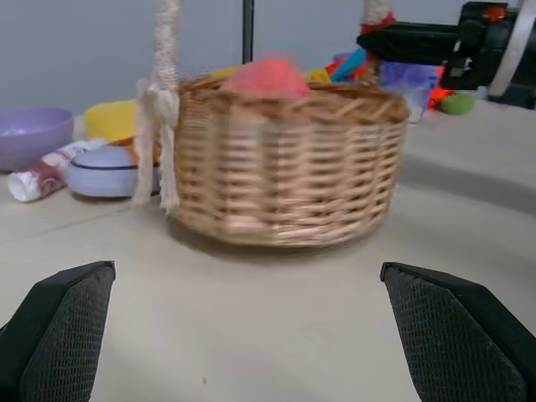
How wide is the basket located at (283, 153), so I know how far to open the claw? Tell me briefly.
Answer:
Just about 9.1 cm.
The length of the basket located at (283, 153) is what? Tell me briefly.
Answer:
Best guess, 15.0 cm.
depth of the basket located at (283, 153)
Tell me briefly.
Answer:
Its depth is about 23.4 cm.
